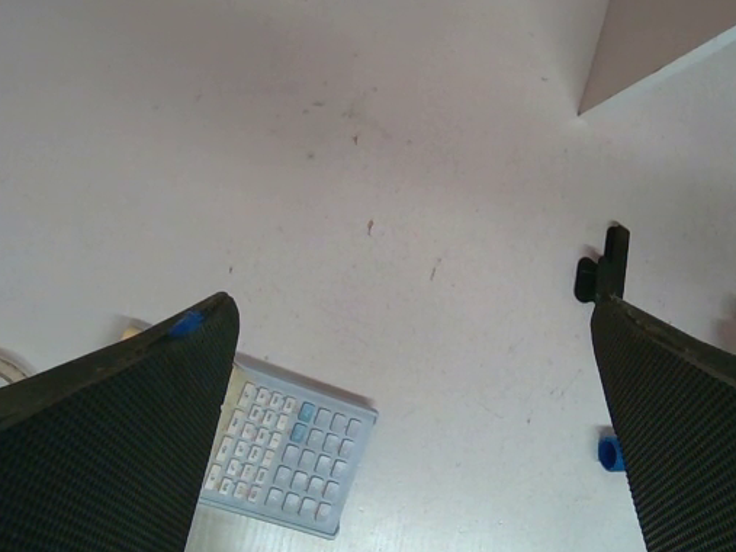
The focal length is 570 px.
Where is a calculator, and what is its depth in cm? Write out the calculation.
Position in the image: (289, 445)
Endpoints: (268, 521), (307, 384)
Span in pixels = √((307 − 268)² + (521 − 384)²) = 142 px
Physical span ≈ 8.3 cm
Depth = focal length × physical span / span in pixels = 570 × 8.3 / 142 = 33.3 cm
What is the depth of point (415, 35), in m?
0.434
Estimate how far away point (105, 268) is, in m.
0.338
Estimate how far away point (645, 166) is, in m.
0.493
